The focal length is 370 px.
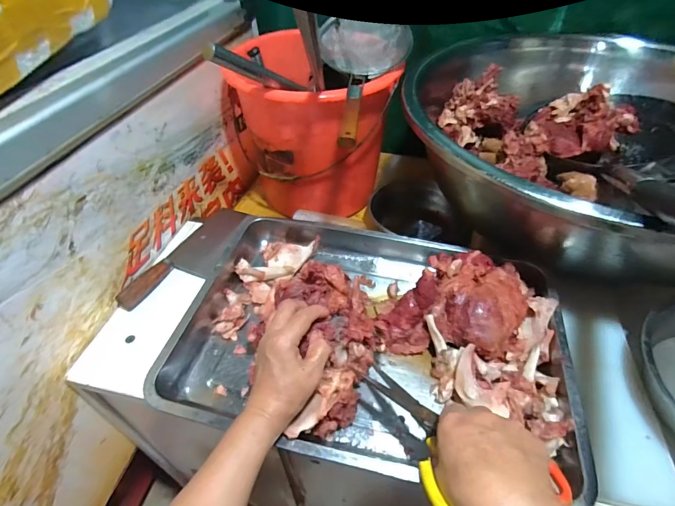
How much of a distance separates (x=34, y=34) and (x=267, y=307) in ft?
1.47

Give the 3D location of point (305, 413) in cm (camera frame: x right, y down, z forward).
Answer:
(-3.5, 17.9, 41.6)

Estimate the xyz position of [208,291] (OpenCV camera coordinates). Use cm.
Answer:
(-19.3, 5.8, 56.1)

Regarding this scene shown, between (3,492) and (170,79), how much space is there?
2.164ft

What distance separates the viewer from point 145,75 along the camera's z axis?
2.028 ft

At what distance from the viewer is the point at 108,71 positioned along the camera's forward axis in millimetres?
561

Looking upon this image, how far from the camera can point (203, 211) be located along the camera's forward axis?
0.84m

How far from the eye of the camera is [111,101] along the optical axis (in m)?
0.56

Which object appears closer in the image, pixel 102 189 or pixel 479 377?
pixel 479 377

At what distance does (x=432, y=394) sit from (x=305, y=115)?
514 millimetres

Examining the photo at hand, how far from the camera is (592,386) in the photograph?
1.633ft

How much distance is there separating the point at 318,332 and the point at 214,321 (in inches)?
7.59

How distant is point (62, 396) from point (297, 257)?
0.39m

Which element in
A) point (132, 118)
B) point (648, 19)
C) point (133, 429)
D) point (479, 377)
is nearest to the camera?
point (479, 377)

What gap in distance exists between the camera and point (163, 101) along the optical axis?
672 mm

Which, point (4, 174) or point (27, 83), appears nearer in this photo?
point (4, 174)

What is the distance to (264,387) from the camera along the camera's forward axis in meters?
0.38

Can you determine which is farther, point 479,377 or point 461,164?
point 461,164

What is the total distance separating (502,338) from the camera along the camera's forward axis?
0.48m

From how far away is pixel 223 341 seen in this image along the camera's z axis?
1.754 ft

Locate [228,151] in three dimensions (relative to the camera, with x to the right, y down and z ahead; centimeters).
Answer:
(-26.7, -25.0, 92.0)

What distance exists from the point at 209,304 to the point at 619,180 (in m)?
0.67

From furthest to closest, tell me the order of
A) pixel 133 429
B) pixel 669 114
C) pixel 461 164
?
pixel 669 114 → pixel 133 429 → pixel 461 164
